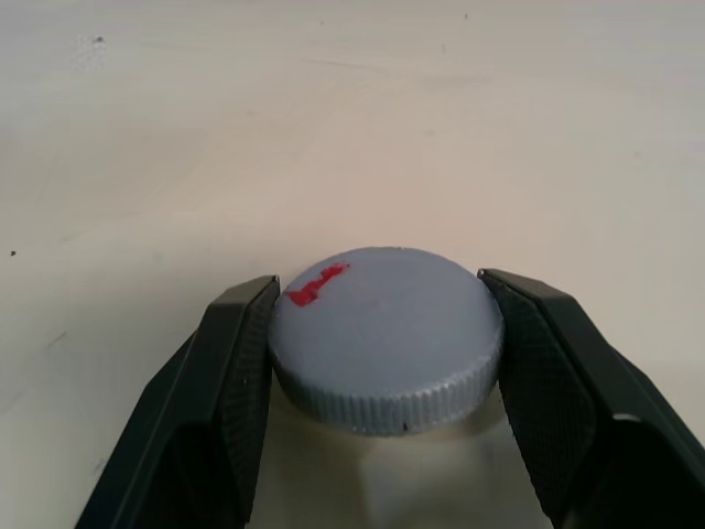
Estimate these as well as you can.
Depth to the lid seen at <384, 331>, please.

0.080 m

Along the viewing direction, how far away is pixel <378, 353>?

0.076 m

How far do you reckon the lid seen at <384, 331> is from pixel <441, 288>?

0.017 m

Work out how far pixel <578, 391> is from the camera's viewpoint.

0.061 m

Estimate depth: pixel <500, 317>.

0.084 m

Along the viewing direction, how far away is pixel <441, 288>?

0.089 m

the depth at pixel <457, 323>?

0.081 m

